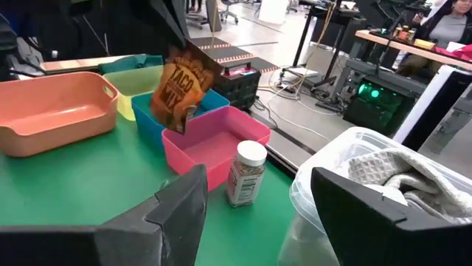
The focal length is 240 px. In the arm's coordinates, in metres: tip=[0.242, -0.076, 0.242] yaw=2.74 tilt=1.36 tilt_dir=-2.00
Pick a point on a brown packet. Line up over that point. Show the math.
Brown packet: at (190, 72)
Where the gripper would land: below the picture
Error right in the picture: about -0.068 m
Error up in the picture: about 0.203 m
Picture right, in the arm's axes = (cos(yaw), sin(yaw)) = (cos(2.74), sin(2.74)) = (-0.920, 0.391)
Picture up, in the arm's axes = (-sin(yaw), cos(yaw)) = (-0.391, -0.920)
Move = error right * picture right + error up * picture up = -0.068 * (-0.920, 0.391) + 0.203 * (-0.391, -0.920) = (-0.017, -0.213) m
Target = tip + move = (0.242, -0.076) + (-0.017, -0.213) = (0.225, -0.289) m
Distance to move = sqrt((-0.017)^2 + (-0.213)^2) = 0.214 m
Lined up already (within 0.02 m)? 0.214 >= 0.02, so no
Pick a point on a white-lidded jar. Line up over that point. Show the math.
White-lidded jar: at (246, 172)
Where the gripper would land: below the picture
Error right in the picture: about 0.023 m
Error up in the picture: about 0.186 m
Picture right, in the arm's axes = (cos(yaw), sin(yaw)) = (cos(2.74), sin(2.74)) = (-0.920, 0.391)
Picture up, in the arm's axes = (-sin(yaw), cos(yaw)) = (-0.391, -0.920)
Move = error right * picture right + error up * picture up = 0.023 * (-0.920, 0.391) + 0.186 * (-0.391, -0.920) = (-0.094, -0.162) m
Target = tip + move = (0.242, -0.076) + (-0.094, -0.162) = (0.148, -0.238) m
Distance to move = sqrt((-0.094)^2 + (-0.162)^2) = 0.187 m
Lined up already (within 0.02 m)? 0.187 >= 0.02, so no
